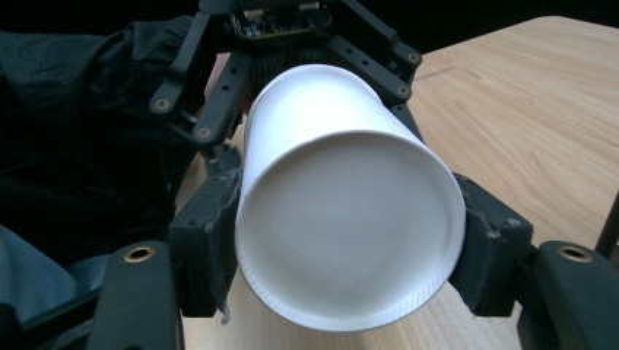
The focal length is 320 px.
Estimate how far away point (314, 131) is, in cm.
7.0
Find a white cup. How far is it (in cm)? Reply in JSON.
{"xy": [351, 216], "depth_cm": 7.6}
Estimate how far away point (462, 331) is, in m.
0.189
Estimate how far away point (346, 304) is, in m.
0.082
